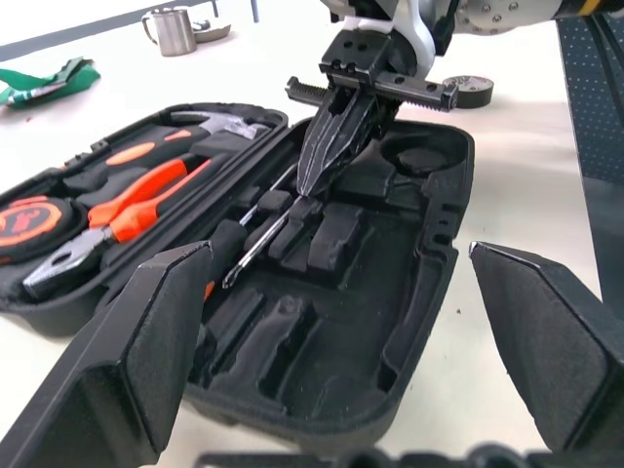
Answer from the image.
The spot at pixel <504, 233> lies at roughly 8.9 inches from the camera.
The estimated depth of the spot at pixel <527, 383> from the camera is 3.0 inches.
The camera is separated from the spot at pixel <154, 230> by 8.2 inches.
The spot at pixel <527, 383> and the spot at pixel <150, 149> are 11.2 inches apart.
